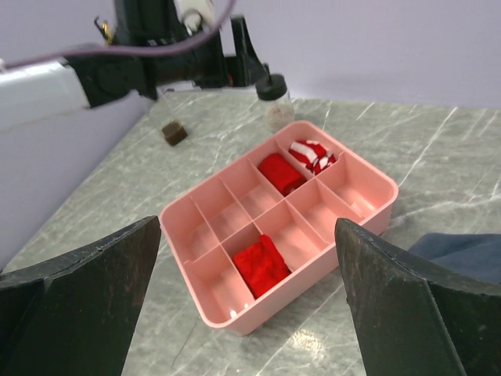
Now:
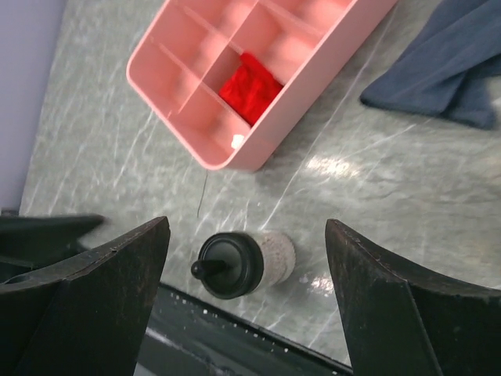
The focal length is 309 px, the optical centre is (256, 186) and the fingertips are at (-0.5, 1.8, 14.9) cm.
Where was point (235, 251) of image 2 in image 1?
out of view
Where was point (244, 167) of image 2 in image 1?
[237, 330]
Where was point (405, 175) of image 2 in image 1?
out of view
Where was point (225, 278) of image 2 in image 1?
out of view
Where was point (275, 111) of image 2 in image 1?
[279, 291]
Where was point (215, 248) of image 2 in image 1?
out of view
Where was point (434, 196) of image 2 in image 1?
out of view
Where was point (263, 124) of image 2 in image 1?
[266, 300]
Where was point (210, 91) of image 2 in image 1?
[226, 254]
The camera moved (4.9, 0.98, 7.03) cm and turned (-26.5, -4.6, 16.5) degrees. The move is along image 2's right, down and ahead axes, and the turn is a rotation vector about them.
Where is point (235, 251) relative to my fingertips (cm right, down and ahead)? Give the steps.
In image 1: out of view, so can't triangulate
Estimated depth ≈ 27.7 cm
Right of the camera = (x - centre x) * depth / focal length = (235 - 256) * 27.7 / 309 = -1.9 cm
Down from the camera = (y - centre y) * depth / focal length = (251 - 186) * 27.7 / 309 = 5.8 cm
From the fingertips = (right, down, depth) - fingertips = (-1.9, 5.8, 27.7) - (-0.5, 1.8, 14.9) = (-1.4, 4.0, 12.8) cm
If I closed now, would that point be between the fingertips? no
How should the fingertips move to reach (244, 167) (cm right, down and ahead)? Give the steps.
In image 1: (237, 330)
Lens distortion: small
With the camera's turn undone = (237, 330) rotated by (26.5, 4.6, -16.5) degrees = (281, 176)
Shift in x = 281 - 244 = 37 px
Pixels from centre = 281 - 256 = 25 px
Depth = (focal length * move right - pixels from centre * move ahead) / shift = (309 * 4.9 - 25 * 7.03) / 37 = (1514.1 - 175.75) / 37 = 1338.35 / 37 = 36.2 cm
Right of the camera = (x - centre x) * depth / focal length = (244 - 256) * 36.2 / 309 = -1.4 cm
Down from the camera = (y - centre y) * depth / focal length = (167 - 186) * 36.2 / 309 = -2.2 cm
From the fingertips = (right, down, depth) - fingertips = (-1.4, -2.2, 36.2) - (-0.5, 1.8, 14.9) = (-0.9, -4.0, 21.3) cm
If I closed now, would that point be between the fingertips? no
